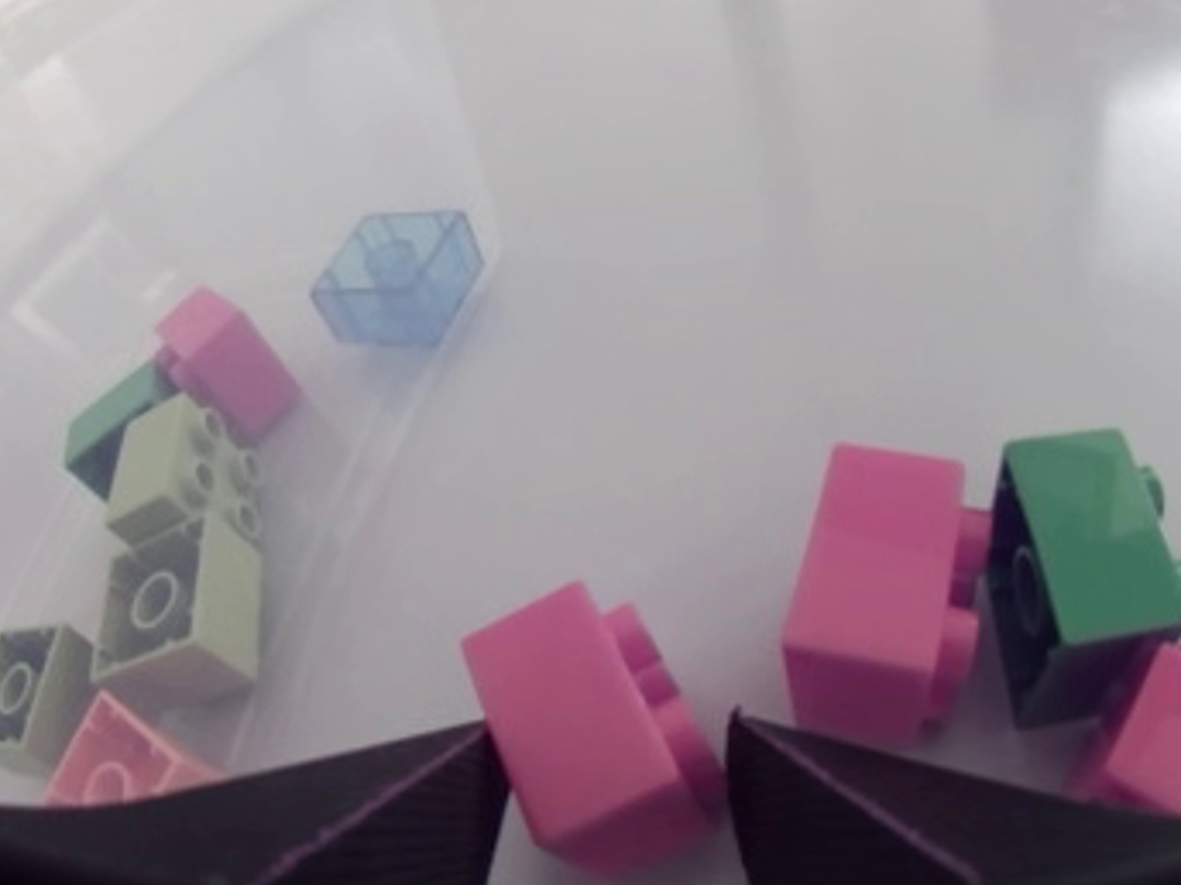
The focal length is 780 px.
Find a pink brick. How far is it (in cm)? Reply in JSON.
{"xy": [616, 770], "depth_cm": 9.2}
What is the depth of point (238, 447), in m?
0.18
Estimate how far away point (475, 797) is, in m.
0.09
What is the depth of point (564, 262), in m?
0.20
